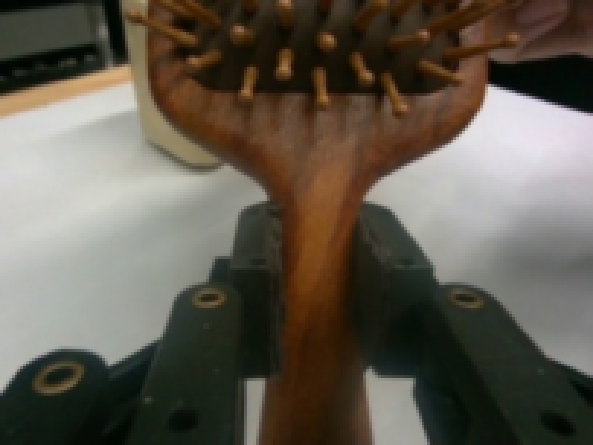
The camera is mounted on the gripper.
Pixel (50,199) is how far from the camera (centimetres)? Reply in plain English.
Roughly 25.8 centimetres from the viewpoint.
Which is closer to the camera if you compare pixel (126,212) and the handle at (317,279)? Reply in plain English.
Going with the handle at (317,279).
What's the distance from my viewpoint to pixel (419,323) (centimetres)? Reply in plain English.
It's roughly 7.7 centimetres from the lens.
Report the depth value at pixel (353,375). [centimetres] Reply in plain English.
9.0 centimetres.
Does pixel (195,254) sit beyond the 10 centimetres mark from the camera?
yes
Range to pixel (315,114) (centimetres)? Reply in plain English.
9.6 centimetres or so.
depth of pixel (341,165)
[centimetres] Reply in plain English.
About 9.6 centimetres from the camera.
